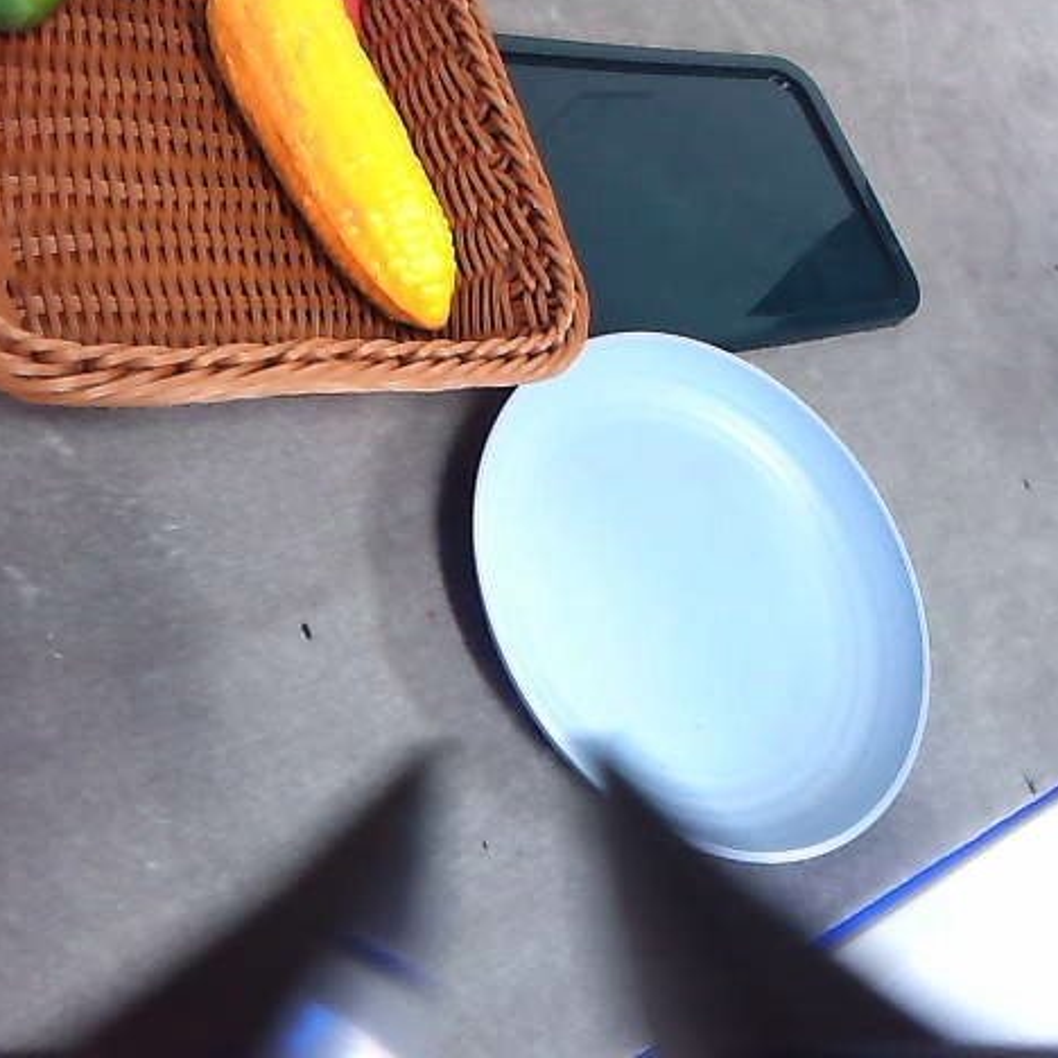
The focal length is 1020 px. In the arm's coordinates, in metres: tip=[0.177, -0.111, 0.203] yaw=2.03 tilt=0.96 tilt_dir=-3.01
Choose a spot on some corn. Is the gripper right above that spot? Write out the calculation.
Corn: at (333, 139)
Going straight down, the gripper lands at: (213, 962)
Gap right in the image ≈ -0.010 m (as if seen from straight overhead; perspective puts the point's pixel right of the landing spot)
Gap up in the image ≈ 0.236 m
Image right, in the arm's axes = (cos(yaw), sin(yaw)) = (cos(2.03), sin(2.03)) = (-0.443, 0.896)
Image up, in the arm's axes = (-sin(yaw), cos(yaw)) = (-0.896, -0.443)
Move = gap right × image right + gap up × image up = -0.010 × (-0.443, 0.896) + 0.236 × (-0.896, -0.443) = (-0.207, -0.114) m
Goal = tip + move = (0.177, -0.111) + (-0.207, -0.114) = (-0.030, -0.225) m
Distance to move = √((-0.207)² + (-0.114)²) = 0.236 m
Lined up (within 0.02 m)? 0.236 ≥ 0.02, so no
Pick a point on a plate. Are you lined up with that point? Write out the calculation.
Plate: at (695, 591)
Going straight down, the gripper lands at: (213, 962)
Gap right in the image ≈ 0.163 m
Gap up in the image ≈ 0.140 m
Image right, in the arm's axes = (cos(yaw), sin(yaw)) = (cos(2.03), sin(2.03)) = (-0.443, 0.896)
Image up, in the arm's axes = (-sin(yaw), cos(yaw)) = (-0.896, -0.443)
Move = gap right × image right + gap up × image up = 0.163 × (-0.443, 0.896) + 0.140 × (-0.896, -0.443) = (-0.198, 0.084) m
Goal = tip + move = (0.177, -0.111) + (-0.198, 0.084) = (-0.021, -0.027) m
Distance to move = √((-0.198)² + 0.084²) = 0.215 m
Lined up (within 0.02 m)? 0.215 ≥ 0.02, so no
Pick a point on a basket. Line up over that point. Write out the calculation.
Basket: at (229, 365)
Going straight down, the gripper lands at: (213, 962)
Gap right in the image ≈ -0.030 m
Gap up in the image ≈ 0.133 m
Image right, in the arm's axes = (cos(yaw), sin(yaw)) = (cos(2.03), sin(2.03)) = (-0.443, 0.896)
Image up, in the arm's axes = (-sin(yaw), cos(yaw)) = (-0.896, -0.443)
Move = gap right × image right + gap up × image up = -0.030 × (-0.443, 0.896) + 0.133 × (-0.896, -0.443) = (-0.106, -0.086) m
Goal = tip + move = (0.177, -0.111) + (-0.106, -0.086) = (0.071, -0.197) m
Distance to move = √((-0.106)² + (-0.086)²) = 0.136 m
Lined up to begin with (within 0.02 m)? 0.136 ≥ 0.02, so no
